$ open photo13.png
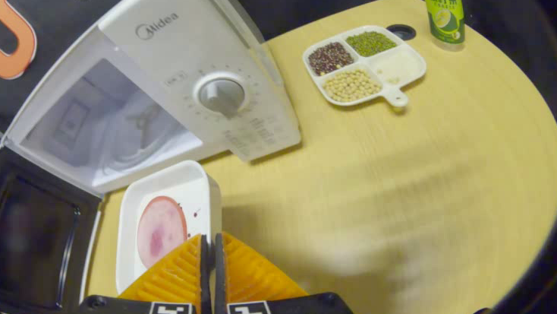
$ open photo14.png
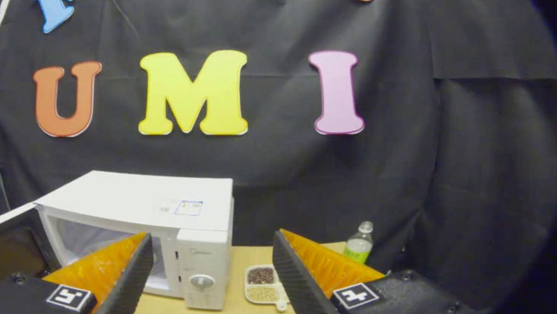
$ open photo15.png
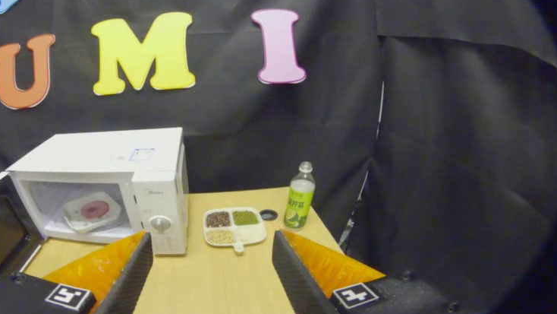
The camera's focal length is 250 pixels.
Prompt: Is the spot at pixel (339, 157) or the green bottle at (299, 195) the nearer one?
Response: The green bottle at (299, 195).

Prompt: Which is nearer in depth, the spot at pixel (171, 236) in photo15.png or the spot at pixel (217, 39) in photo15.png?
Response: The spot at pixel (171, 236) in photo15.png.

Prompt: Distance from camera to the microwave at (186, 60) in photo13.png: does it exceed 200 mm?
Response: No.

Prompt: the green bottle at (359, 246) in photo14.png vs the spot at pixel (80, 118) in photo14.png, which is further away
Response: The spot at pixel (80, 118) in photo14.png.

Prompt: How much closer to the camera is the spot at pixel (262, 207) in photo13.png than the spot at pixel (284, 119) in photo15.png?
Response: 585 mm.

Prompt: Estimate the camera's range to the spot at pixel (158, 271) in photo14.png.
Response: Approx. 457 mm.

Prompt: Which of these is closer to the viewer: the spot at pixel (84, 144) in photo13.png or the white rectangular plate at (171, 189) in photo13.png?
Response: The white rectangular plate at (171, 189) in photo13.png.

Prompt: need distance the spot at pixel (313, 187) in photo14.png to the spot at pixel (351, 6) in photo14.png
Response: Approx. 733 mm.

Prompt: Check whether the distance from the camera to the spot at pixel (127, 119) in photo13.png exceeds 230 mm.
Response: Yes.

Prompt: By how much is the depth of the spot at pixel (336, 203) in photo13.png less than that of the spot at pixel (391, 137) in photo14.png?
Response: 553 mm.

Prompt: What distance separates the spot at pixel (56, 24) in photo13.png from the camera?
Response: Approx. 335 mm.

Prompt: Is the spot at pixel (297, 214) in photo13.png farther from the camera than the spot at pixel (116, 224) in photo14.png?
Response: No.

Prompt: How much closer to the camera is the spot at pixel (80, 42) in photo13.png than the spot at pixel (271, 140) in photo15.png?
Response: 739 mm.

